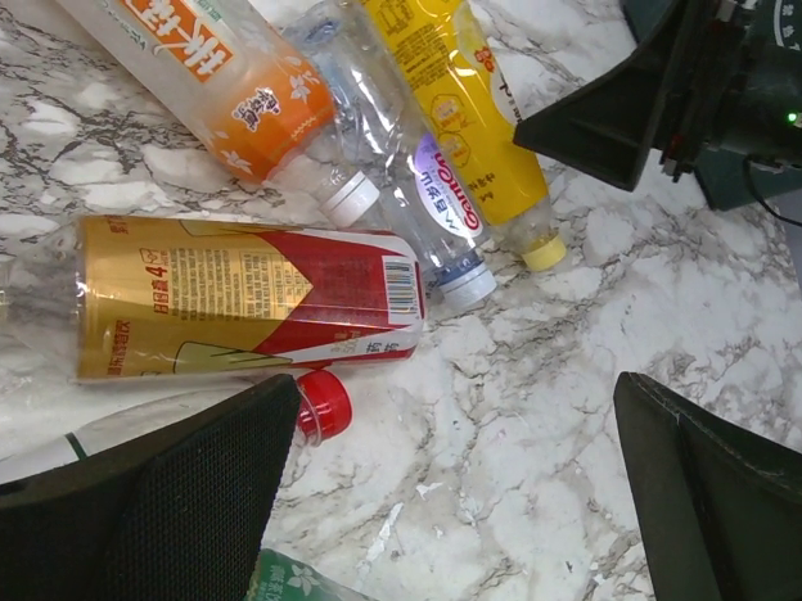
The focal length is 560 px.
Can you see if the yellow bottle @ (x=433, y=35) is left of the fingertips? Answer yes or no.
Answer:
yes
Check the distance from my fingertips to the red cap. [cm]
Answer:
That's about 12.2 cm.
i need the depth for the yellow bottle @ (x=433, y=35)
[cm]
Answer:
That's 32.1 cm.
